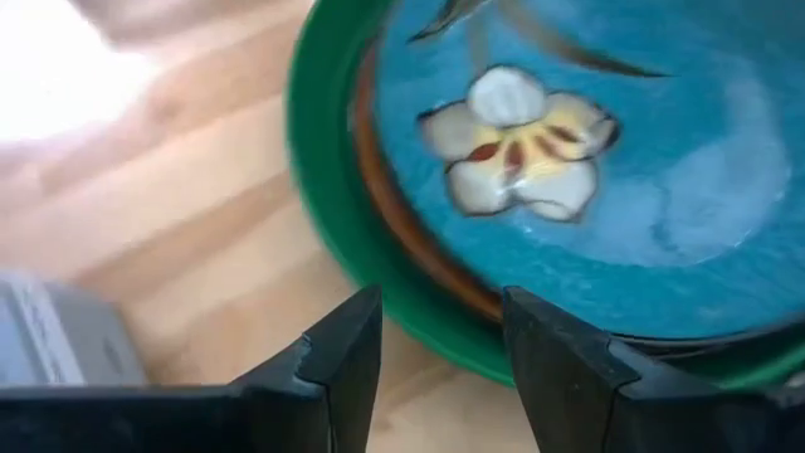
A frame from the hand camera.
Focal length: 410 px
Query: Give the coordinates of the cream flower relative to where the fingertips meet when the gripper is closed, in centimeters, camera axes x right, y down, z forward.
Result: (3.9, -5.9, 6.8)
